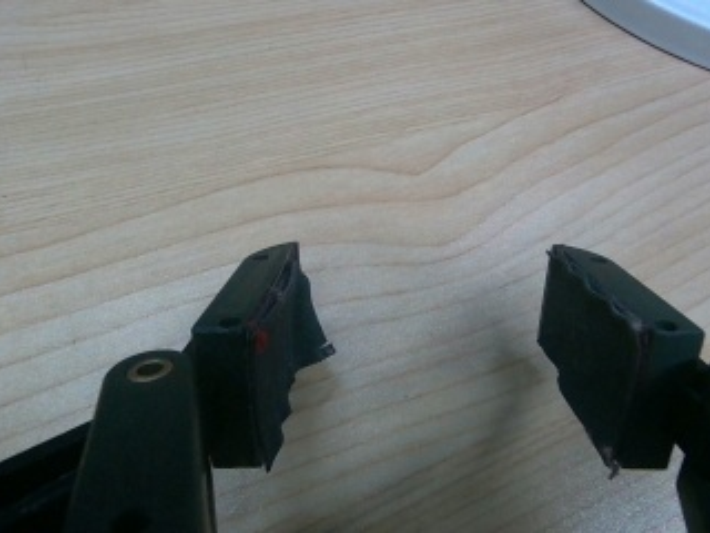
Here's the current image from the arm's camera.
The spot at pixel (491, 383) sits 0.109 m from the camera.
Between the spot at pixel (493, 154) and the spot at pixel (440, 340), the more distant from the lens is the spot at pixel (493, 154).
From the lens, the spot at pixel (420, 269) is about 0.124 m away.
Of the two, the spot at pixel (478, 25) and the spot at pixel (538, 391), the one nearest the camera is the spot at pixel (538, 391).
